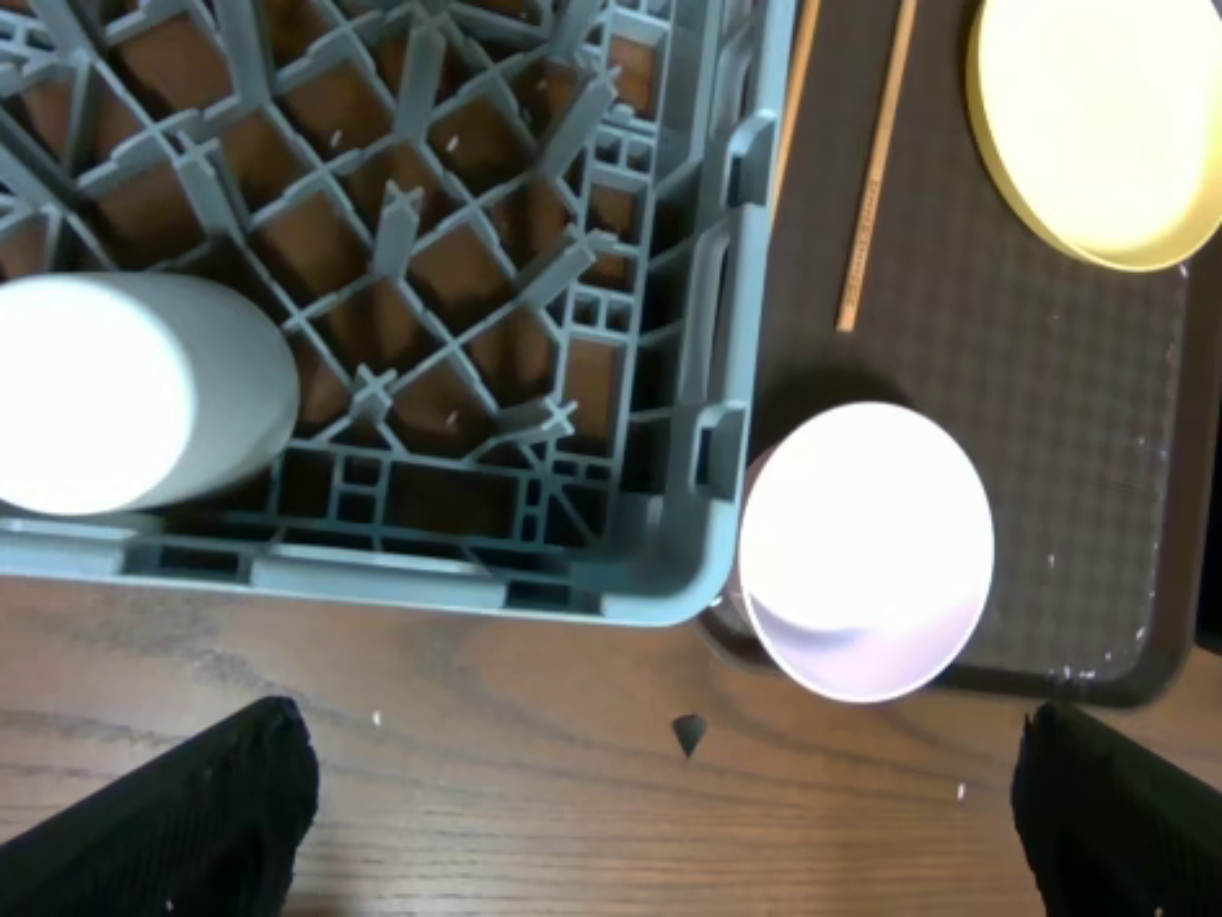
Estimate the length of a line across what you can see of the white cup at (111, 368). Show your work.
Actual size ≈ 5.6 cm
Edge pixels: (109, 276), (116, 509)
Apparent size = sqrt((116 - 109)^2 + (509 - 276)^2) = 233 px
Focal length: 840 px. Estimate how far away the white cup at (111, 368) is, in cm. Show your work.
Distance from the camera = focal length * actual size / apparent size = 840 * 5.6 / 233 = 20.2 cm
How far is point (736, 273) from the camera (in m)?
0.266
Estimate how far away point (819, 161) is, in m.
0.386
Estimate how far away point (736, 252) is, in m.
0.267
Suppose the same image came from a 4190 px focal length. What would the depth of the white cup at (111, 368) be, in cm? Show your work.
Distance from the camera = focal length * actual size / apparent size = 4190 * 5.6 / 233 = 100.7 cm
